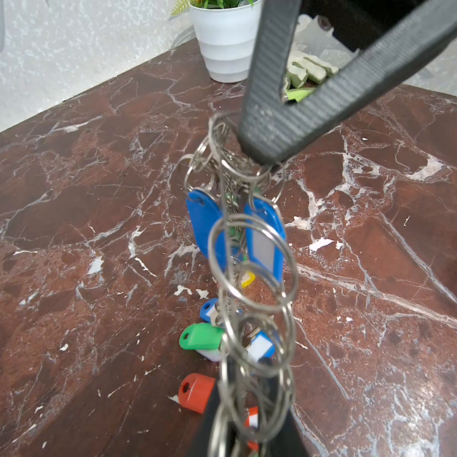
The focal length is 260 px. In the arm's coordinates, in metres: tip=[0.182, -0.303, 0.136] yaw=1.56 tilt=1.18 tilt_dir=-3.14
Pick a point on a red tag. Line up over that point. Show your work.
Red tag: at (195, 389)
Going straight down, the gripper lands at: (251, 422)
Gap right in the picture: about -0.041 m
Gap up in the picture: about 0.019 m
Picture right, in the arm's axes = (cos(yaw), sin(yaw)) = (cos(1.56), sin(1.56)) = (0.011, 1.000)
Picture up, in the arm's axes = (-sin(yaw), cos(yaw)) = (-1.000, 0.011)
Move = gap right * picture right + gap up * picture up = -0.041 * (0.011, 1.000) + 0.019 * (-1.000, 0.011) = (-0.019, -0.041) m
Target = tip + move = (0.182, -0.303) + (-0.019, -0.041) = (0.163, -0.344) m
Distance to move = sqrt((-0.019)^2 + (-0.041)^2) = 0.045 m
Lined up to begin with (within 0.02 m)? 0.045 >= 0.02, so no
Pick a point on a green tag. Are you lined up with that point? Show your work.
Green tag: at (199, 336)
Going straight down, the gripper lands at: (251, 422)
Gap right in the picture: about -0.042 m
Gap up in the picture: about 0.054 m
Picture right, in the arm's axes = (cos(yaw), sin(yaw)) = (cos(1.56), sin(1.56)) = (0.011, 1.000)
Picture up, in the arm's axes = (-sin(yaw), cos(yaw)) = (-1.000, 0.011)
Move = gap right * picture right + gap up * picture up = -0.042 * (0.011, 1.000) + 0.054 * (-1.000, 0.011) = (-0.054, -0.041) m
Target = tip + move = (0.182, -0.303) + (-0.054, -0.041) = (0.128, -0.344) m
Distance to move = sqrt((-0.054)^2 + (-0.041)^2) = 0.068 m
Lined up (within 0.02 m)? 0.068 >= 0.02, so no
